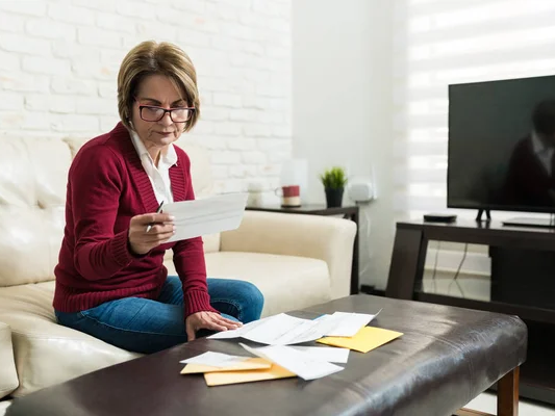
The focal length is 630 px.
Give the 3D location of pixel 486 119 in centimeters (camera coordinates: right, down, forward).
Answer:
(83, -35, 252)

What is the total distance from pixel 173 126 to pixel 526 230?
4.53 ft

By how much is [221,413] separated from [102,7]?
7.01ft

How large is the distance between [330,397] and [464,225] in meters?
1.58

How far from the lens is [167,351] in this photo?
1236 mm

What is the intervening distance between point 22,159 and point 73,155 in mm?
204

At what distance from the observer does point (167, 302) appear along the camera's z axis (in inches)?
64.8

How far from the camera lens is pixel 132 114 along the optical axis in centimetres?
153

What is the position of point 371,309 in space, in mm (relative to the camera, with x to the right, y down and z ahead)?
(234, 254, 1578)

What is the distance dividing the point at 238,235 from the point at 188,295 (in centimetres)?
115

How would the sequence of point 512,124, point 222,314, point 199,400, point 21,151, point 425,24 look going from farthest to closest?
point 425,24
point 512,124
point 21,151
point 222,314
point 199,400

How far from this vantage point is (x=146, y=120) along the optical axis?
150 centimetres

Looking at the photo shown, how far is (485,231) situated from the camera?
2.33 metres

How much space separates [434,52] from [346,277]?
1.25 m

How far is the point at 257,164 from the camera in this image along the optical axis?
3372mm

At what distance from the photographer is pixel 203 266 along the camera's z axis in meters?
1.62

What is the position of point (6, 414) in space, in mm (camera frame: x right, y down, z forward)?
(-446, 341, 1031)

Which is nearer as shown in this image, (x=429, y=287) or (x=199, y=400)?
(x=199, y=400)

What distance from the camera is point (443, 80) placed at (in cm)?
300

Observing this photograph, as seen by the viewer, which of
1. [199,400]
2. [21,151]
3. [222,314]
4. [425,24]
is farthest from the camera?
[425,24]

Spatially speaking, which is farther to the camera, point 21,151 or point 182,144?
point 182,144

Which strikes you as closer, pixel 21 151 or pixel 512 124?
pixel 21 151

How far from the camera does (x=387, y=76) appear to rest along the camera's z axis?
3223 millimetres
